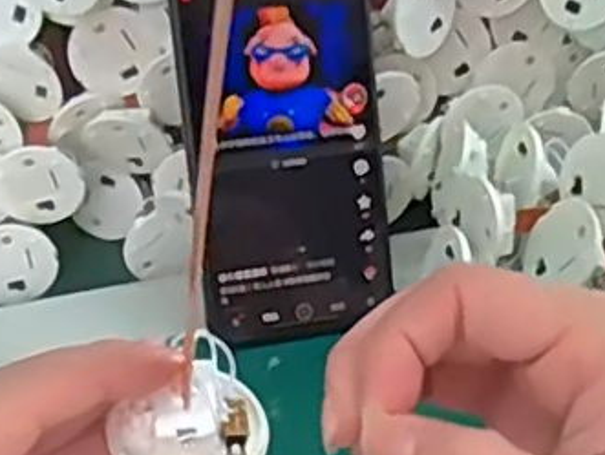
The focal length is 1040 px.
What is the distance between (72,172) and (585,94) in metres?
0.233

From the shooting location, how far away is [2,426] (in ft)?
0.675

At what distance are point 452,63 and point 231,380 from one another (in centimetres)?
27.3

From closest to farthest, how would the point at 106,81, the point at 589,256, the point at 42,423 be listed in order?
the point at 42,423 → the point at 589,256 → the point at 106,81

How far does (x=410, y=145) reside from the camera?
0.477 m

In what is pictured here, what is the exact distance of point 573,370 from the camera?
23.0 cm

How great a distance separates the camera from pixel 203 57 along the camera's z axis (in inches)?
15.64

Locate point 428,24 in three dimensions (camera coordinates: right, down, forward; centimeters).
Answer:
(5.3, -8.5, 45.5)

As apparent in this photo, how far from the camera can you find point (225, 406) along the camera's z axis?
249 mm

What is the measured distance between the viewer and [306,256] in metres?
0.417

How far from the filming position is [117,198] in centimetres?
48.1

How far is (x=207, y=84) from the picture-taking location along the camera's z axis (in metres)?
0.399

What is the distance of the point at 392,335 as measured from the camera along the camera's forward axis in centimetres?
24.3

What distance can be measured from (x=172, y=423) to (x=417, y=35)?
26.2 centimetres

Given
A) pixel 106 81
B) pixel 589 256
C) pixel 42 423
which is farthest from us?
pixel 106 81

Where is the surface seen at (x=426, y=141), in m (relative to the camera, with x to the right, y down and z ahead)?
(0.055, -0.038, 0.474)

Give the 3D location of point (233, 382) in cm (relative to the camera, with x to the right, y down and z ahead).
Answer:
(-1.7, 3.9, 25.8)

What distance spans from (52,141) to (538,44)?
0.226 meters

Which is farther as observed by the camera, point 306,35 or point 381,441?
point 306,35

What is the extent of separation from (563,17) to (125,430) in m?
0.306

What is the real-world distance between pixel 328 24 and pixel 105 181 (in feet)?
0.441

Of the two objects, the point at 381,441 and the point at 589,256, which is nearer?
the point at 381,441
